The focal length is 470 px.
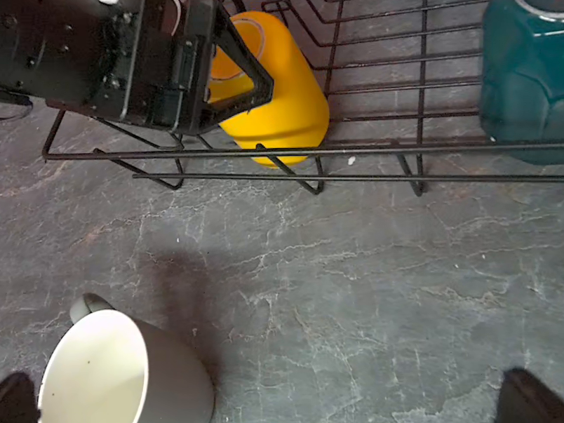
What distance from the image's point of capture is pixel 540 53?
0.767 feet

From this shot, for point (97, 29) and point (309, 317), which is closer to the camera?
point (97, 29)

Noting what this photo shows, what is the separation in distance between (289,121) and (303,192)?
0.264 feet

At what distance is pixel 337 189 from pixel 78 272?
0.267 meters

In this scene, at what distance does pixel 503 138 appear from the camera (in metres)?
0.306

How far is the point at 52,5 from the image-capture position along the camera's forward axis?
205mm

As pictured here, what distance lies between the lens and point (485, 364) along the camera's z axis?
12.32 inches

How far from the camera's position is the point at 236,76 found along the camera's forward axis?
0.296 metres

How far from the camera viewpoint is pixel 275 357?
1.200 feet

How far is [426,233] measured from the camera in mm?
352

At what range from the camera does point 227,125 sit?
0.338 metres

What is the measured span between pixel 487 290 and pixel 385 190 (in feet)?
0.316

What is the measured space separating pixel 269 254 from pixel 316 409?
0.111 m

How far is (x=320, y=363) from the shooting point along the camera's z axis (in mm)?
351

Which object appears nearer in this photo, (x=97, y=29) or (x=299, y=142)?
(x=97, y=29)

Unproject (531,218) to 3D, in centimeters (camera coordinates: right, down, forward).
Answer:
(16.6, 0.2, 32.9)

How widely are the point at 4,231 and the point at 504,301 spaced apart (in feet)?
1.674

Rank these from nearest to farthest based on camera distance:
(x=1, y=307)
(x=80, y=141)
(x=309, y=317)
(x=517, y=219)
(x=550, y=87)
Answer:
(x=550, y=87)
(x=517, y=219)
(x=309, y=317)
(x=1, y=307)
(x=80, y=141)

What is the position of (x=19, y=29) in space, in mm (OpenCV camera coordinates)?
(-116, -75, 194)

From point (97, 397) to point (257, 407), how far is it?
0.356 feet

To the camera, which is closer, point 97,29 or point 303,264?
point 97,29

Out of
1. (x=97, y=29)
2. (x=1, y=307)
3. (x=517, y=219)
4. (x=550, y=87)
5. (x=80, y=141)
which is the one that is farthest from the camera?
(x=80, y=141)

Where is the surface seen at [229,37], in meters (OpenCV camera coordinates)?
(-0.029, -0.089, 0.245)
